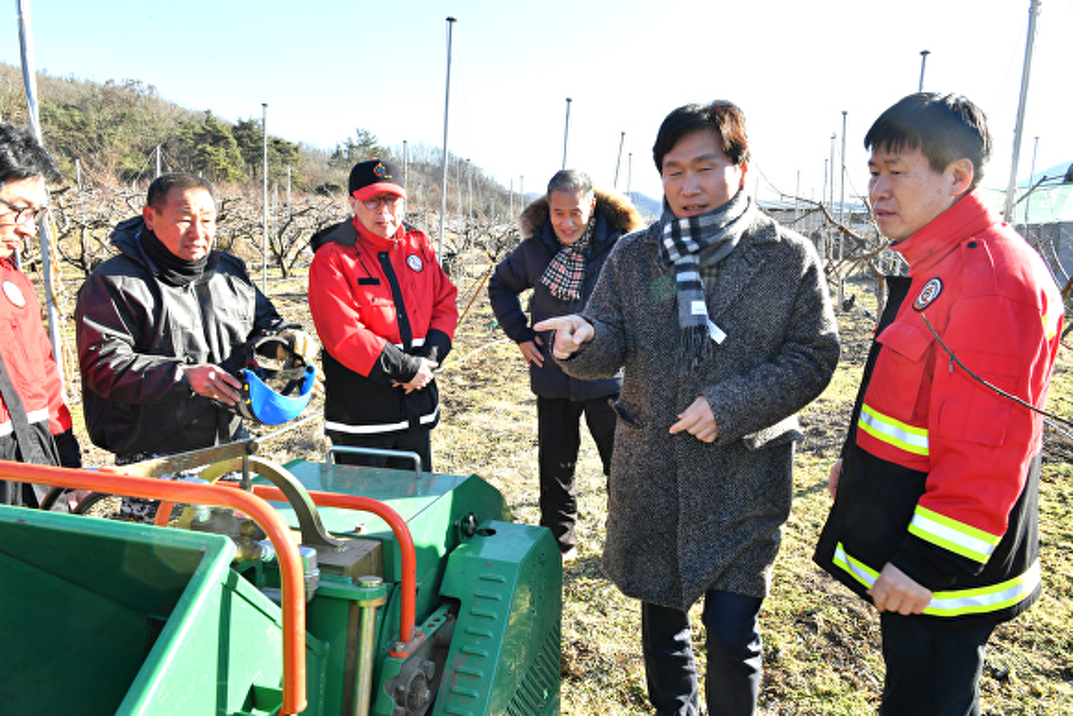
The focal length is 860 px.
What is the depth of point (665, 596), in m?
2.300
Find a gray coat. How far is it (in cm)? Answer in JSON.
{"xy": [744, 391], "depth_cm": 215.2}
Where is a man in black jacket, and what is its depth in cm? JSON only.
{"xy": [559, 293], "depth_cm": 349.6}
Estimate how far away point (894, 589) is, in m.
1.807
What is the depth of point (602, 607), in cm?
338.1
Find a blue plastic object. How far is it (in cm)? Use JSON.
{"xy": [274, 400], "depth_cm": 245.1}
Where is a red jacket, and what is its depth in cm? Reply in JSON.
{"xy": [951, 422], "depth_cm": 174.6}
